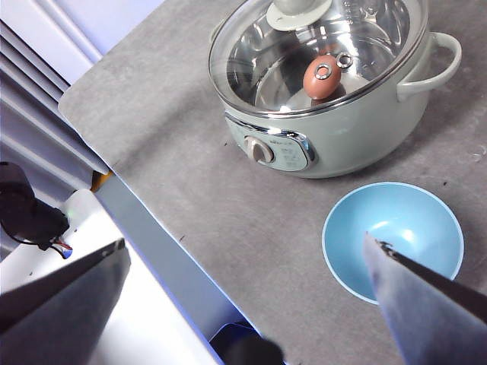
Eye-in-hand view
(1) Which is closer to the hand's fingertips, the bowl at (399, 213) or the brown egg at (318, 89)?
Solution: the bowl
(2) Is the lid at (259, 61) leftward or rightward of the gripper?
Solution: From what I can see, right.
(3) Measured only along the gripper's pointing direction, how far away from the fingertips is the lid?
Solution: Estimated 38 centimeters.
(4) Should the gripper go up or down in the onboard camera view so it's aimed squarely at the lid?
Solution: Direction: up.
